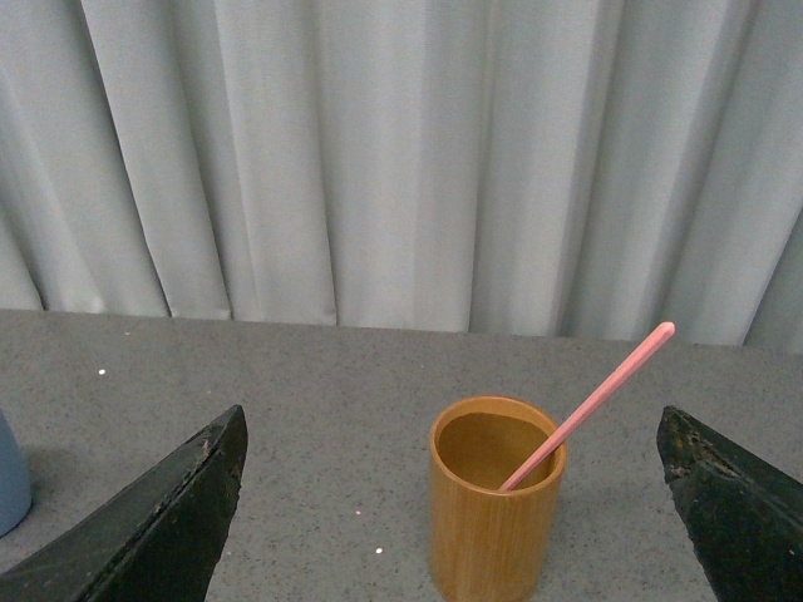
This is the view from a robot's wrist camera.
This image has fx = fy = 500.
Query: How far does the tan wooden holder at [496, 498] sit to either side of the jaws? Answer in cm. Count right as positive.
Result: 4.4
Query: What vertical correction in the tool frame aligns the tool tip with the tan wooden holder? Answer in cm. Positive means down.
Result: 16.3
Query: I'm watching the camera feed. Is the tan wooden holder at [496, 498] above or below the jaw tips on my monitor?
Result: below
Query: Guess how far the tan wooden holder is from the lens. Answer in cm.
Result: 27.8
